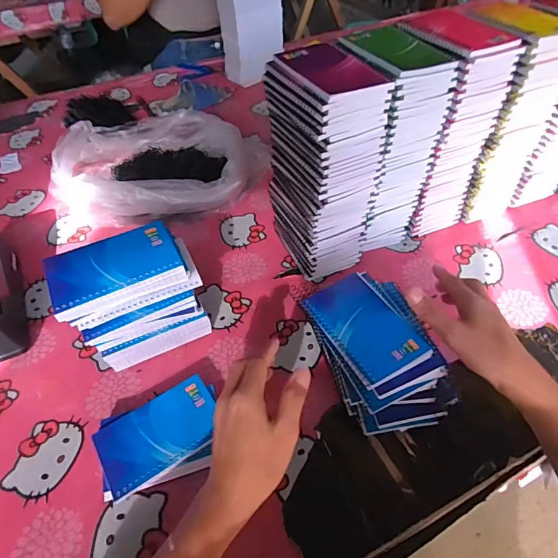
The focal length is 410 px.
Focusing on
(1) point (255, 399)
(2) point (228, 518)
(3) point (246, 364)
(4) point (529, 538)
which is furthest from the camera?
(4) point (529, 538)

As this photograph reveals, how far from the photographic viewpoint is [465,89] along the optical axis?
0.498 metres

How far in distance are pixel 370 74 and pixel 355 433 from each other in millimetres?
395

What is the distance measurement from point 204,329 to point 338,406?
19.6 cm

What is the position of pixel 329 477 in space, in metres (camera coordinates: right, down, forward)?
(0.055, 0.214, 0.439)

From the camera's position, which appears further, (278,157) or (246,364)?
(278,157)

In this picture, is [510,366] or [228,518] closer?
[228,518]

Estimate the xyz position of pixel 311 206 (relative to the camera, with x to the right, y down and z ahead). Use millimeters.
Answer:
(42, -93, 521)

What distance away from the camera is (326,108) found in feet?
1.346

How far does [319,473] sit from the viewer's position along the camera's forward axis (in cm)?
44.3

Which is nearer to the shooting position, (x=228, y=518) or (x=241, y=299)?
(x=228, y=518)

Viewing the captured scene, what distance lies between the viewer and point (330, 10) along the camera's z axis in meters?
2.416

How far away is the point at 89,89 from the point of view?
3.607ft

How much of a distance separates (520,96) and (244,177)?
0.440 meters

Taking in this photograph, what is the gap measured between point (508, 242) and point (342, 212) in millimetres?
318

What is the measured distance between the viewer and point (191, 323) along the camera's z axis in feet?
1.710

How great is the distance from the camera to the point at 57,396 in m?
0.510

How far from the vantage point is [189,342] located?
55.3 centimetres

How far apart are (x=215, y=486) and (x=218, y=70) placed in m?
1.152

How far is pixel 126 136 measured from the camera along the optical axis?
789 mm

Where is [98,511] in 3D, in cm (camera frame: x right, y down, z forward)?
(-18.7, 24.1, 42.3)

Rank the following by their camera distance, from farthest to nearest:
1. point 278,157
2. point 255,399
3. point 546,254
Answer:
point 546,254, point 278,157, point 255,399

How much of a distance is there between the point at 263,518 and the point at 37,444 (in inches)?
10.84
